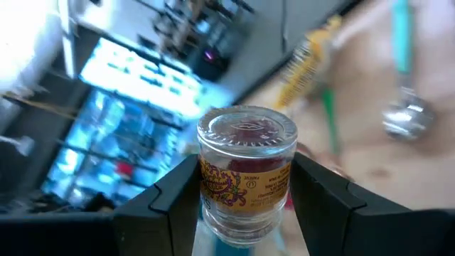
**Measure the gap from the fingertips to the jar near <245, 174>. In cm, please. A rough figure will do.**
3

